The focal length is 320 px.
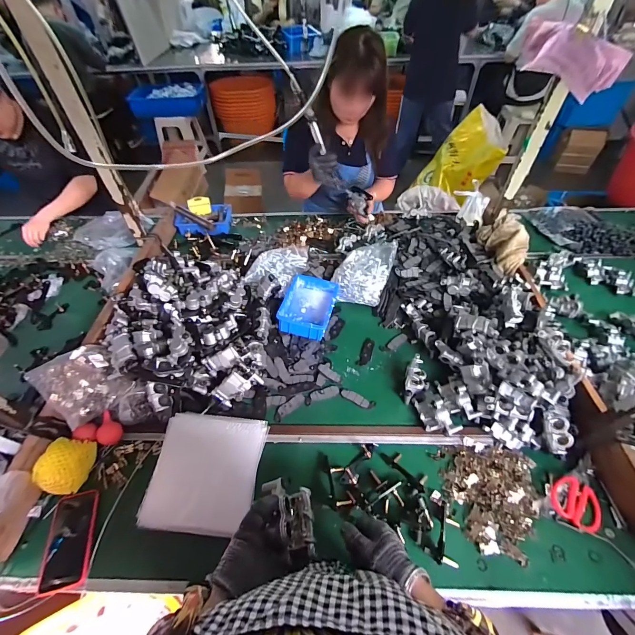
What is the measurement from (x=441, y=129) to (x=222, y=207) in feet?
6.530

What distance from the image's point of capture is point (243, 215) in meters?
1.311

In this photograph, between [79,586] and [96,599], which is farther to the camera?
[96,599]

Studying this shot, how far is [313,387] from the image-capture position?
813 mm

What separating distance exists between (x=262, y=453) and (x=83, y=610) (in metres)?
0.811

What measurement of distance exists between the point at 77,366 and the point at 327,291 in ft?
2.155

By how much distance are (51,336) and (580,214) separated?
184.0 centimetres

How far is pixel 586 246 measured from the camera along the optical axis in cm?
110.8

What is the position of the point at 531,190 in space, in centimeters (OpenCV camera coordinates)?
(143.7, -85.3, 214.8)

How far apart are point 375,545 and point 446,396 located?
437 millimetres

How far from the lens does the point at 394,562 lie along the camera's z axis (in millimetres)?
432

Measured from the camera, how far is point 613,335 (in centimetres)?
84.3

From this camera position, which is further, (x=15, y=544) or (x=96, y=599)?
(x=96, y=599)

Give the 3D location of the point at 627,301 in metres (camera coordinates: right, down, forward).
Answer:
(0.950, -0.049, 0.982)

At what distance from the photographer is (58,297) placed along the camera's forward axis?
1.048 metres

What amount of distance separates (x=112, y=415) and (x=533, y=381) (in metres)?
0.921

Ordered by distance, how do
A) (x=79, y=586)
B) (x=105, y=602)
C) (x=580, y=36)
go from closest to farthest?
(x=79, y=586)
(x=580, y=36)
(x=105, y=602)

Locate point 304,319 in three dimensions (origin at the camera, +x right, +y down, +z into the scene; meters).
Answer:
(-0.036, 0.006, 0.916)

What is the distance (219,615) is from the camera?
0.269 meters

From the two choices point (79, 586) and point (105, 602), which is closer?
point (79, 586)

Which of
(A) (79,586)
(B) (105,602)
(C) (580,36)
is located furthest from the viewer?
(B) (105,602)

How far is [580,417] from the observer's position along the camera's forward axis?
69.1cm

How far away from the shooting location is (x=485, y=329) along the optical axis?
0.755 m
